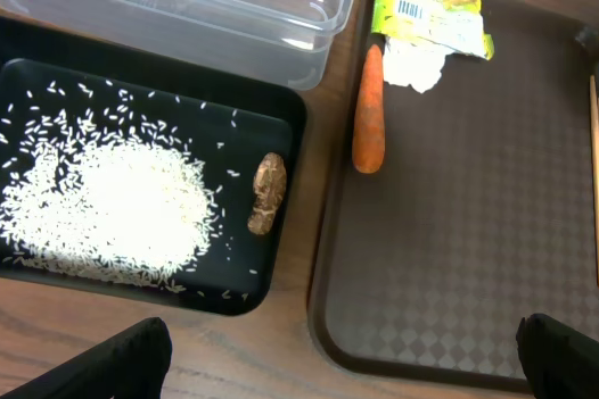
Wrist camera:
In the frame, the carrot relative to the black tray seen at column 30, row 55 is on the right.
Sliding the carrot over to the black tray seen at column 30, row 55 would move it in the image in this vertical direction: up.
